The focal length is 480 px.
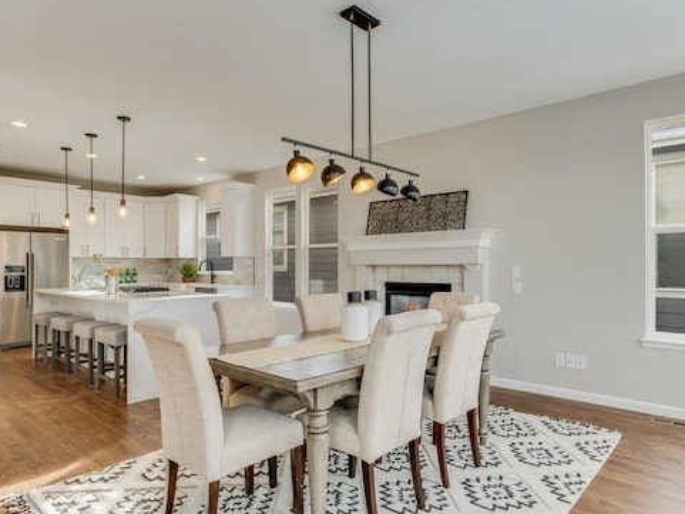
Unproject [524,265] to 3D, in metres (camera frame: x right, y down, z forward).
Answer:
(1.67, 0.08, 4.32)

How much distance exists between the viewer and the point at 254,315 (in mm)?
3230

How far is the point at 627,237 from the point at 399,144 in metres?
2.55

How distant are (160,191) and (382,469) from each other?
734cm

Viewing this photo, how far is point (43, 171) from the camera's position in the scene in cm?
730

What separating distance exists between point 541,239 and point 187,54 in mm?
3192

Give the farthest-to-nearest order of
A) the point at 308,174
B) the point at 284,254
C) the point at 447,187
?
the point at 284,254 > the point at 447,187 > the point at 308,174

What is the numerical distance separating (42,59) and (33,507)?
275 centimetres

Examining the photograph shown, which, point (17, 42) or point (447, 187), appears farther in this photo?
point (447, 187)

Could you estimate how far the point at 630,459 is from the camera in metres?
2.82

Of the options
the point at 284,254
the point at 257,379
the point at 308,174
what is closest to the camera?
the point at 257,379

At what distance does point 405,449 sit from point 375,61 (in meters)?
2.60

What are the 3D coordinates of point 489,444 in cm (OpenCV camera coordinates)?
(96, 123, 307)

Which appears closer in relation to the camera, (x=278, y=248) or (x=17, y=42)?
(x=17, y=42)

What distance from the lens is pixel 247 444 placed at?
6.57 feet

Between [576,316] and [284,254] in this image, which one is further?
[284,254]

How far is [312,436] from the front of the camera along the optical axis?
205 cm

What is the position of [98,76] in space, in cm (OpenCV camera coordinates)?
(-176, -131, 359)

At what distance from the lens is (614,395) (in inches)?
149

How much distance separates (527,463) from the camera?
2.79 meters

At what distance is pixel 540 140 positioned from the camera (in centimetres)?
421

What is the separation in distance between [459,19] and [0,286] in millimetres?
6808

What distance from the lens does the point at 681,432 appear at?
3.21m
